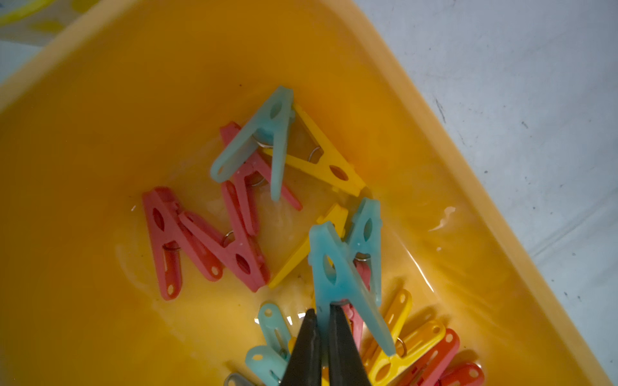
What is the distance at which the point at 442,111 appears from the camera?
11.8cm

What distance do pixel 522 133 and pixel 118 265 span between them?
0.23m

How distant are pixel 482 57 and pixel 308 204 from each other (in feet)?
0.39

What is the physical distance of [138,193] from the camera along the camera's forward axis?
11.4 centimetres

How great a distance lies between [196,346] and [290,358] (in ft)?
0.30

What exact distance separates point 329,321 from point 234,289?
0.07m

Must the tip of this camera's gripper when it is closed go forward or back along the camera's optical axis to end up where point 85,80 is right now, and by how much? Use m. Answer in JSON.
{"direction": "back", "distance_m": 0.037}

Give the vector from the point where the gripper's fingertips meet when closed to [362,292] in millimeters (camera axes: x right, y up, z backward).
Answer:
(17, 15, 11)

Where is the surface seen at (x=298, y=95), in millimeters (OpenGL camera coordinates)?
(-9, 43, -102)

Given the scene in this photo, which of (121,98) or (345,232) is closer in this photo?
(121,98)

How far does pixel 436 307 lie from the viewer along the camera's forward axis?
126 millimetres

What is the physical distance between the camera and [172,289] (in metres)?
0.12

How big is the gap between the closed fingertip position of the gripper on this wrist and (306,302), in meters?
0.03

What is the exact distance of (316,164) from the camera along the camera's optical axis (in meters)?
0.11

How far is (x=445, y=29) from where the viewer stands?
0.12m

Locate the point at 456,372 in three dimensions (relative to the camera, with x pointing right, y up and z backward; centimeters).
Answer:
(8.2, -10.0, -12.9)

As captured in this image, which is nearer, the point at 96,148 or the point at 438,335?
the point at 96,148

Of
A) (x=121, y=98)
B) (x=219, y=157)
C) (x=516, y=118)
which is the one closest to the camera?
(x=121, y=98)

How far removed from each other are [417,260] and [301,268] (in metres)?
0.07

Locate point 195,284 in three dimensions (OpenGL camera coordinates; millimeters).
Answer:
(-69, -48, -122)

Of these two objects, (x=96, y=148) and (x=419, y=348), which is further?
(x=419, y=348)

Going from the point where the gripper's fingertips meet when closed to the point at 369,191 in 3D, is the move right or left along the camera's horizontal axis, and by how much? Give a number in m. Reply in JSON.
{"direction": "right", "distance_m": 0.028}

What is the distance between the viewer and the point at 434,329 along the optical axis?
125 mm

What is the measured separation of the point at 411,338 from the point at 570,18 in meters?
0.19

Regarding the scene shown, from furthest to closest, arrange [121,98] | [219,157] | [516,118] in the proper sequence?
[516,118], [219,157], [121,98]

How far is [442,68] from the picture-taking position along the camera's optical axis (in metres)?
0.12

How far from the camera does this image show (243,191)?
10.9 cm
